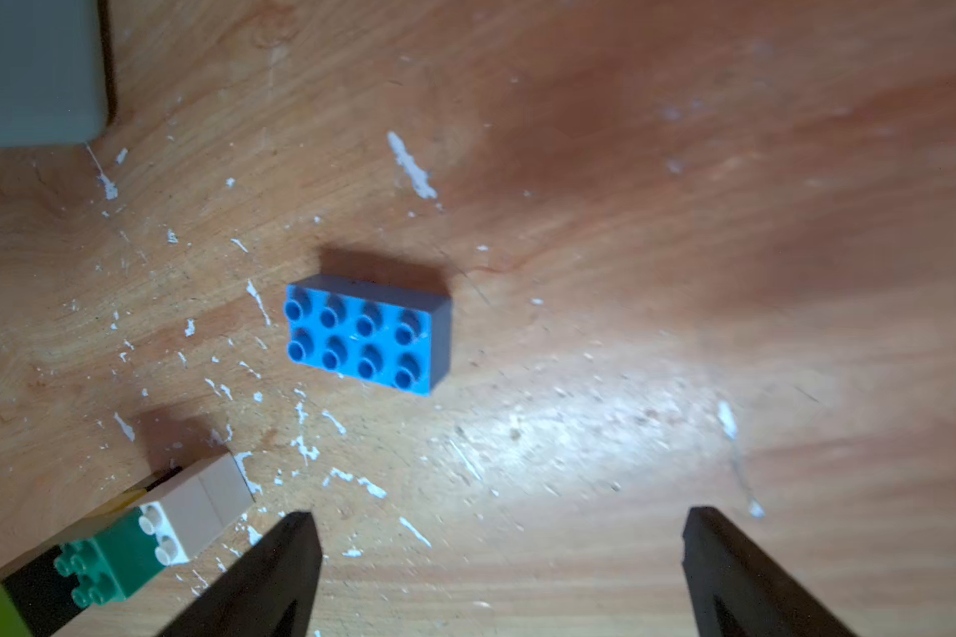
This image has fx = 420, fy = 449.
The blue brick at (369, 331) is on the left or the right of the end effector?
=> left
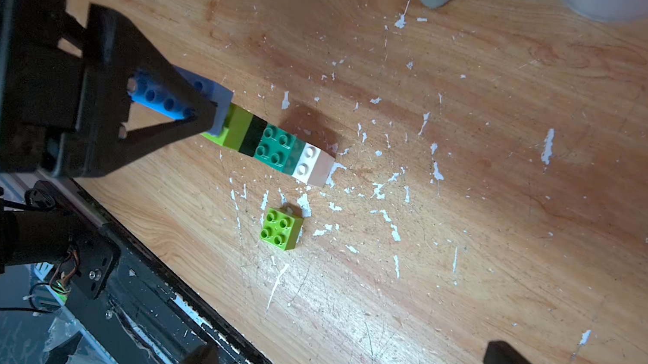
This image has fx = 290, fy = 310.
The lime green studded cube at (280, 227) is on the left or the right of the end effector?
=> left
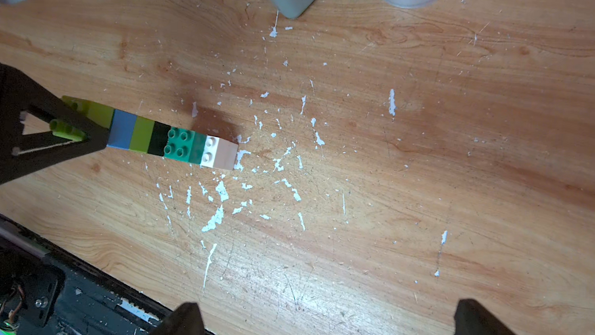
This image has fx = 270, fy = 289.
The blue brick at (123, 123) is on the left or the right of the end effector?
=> left
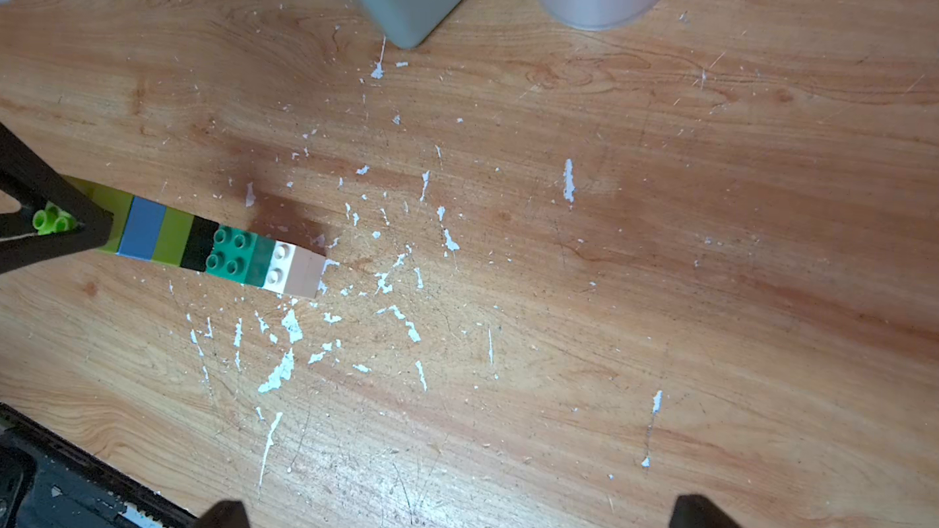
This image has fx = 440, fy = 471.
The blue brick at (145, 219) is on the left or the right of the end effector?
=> left
